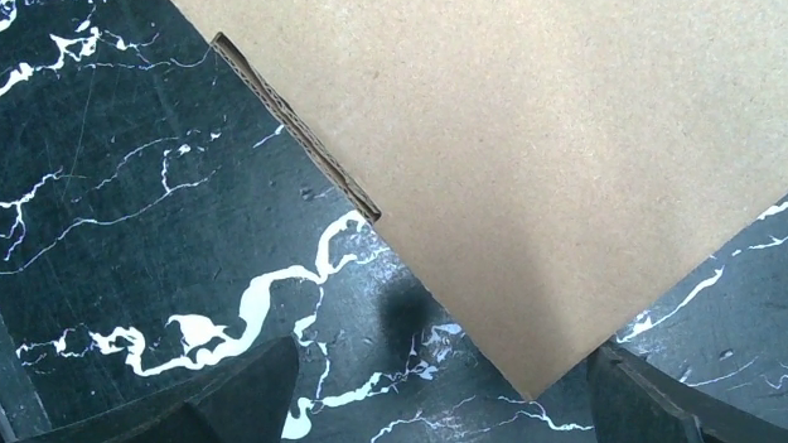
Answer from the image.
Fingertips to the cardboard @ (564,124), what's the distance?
6.7cm
